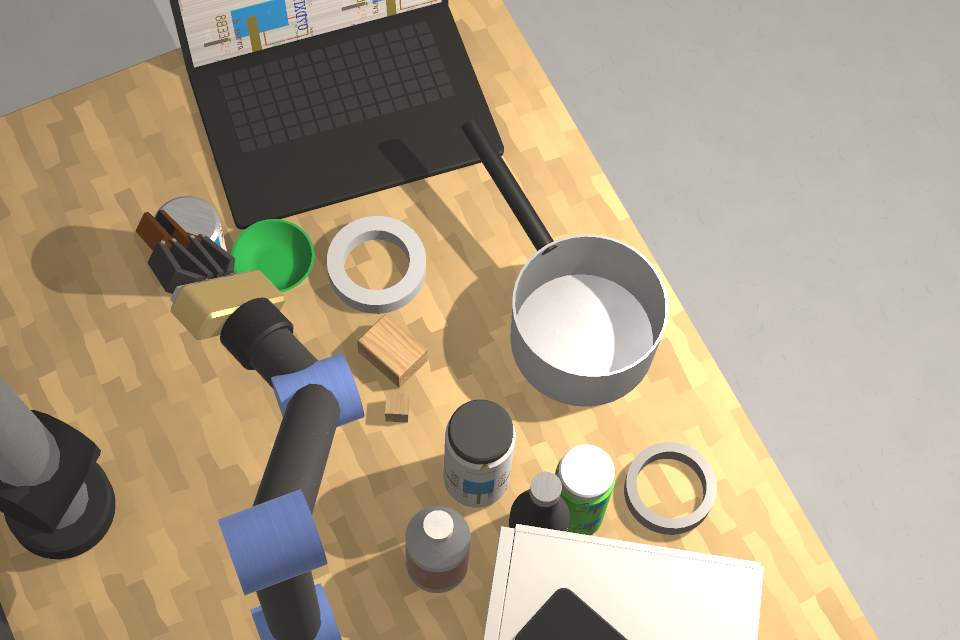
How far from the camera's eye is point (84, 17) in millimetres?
3105

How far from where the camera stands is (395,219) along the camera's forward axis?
196.2cm

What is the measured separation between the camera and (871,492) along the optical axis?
278.2cm

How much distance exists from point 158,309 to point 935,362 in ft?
4.858

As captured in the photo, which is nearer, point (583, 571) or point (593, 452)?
point (583, 571)

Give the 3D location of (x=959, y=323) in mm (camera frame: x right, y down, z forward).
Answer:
(819, 6, 2911)

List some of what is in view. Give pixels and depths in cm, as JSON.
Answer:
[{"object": "jar", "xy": [586, 486], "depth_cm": 171.1}, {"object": "bowl", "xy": [275, 252], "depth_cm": 196.2}]

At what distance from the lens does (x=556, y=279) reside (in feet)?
6.429

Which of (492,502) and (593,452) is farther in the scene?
(492,502)

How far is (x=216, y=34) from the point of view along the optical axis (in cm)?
200.7

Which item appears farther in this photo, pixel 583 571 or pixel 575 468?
pixel 575 468

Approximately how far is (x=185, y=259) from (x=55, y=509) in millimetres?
288

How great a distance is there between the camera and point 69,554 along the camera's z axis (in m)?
1.797

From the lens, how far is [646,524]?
6.028ft

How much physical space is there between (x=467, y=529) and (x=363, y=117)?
556mm

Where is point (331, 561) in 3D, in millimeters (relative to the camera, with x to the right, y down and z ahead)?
(-159, 258, 1820)

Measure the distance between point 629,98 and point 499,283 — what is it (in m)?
1.195

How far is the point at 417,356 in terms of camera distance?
188.2 centimetres
